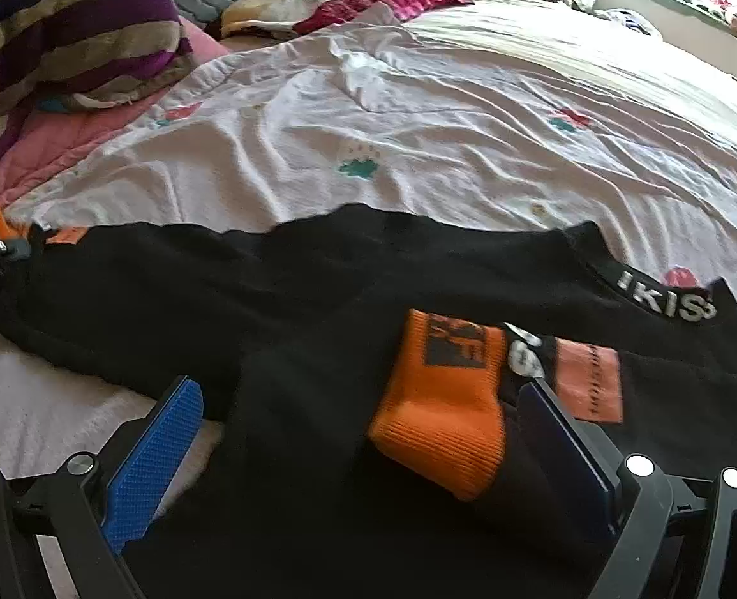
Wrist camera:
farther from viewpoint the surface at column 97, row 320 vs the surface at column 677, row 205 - the surface at column 677, row 205
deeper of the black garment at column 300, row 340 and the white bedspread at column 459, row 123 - the white bedspread
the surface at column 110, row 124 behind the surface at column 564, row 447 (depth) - 32 centimeters
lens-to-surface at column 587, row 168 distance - 32 centimeters
